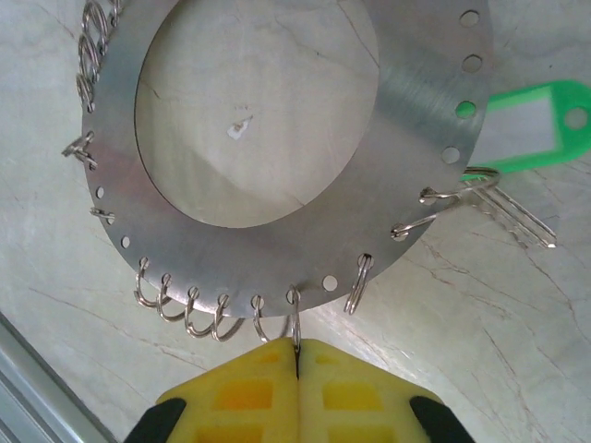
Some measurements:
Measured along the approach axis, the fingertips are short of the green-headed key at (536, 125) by 0.035 m.
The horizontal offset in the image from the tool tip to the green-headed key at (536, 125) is 0.067 m to the right.
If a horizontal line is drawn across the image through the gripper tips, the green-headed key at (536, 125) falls above it.
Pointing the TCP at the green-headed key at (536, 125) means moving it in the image up.
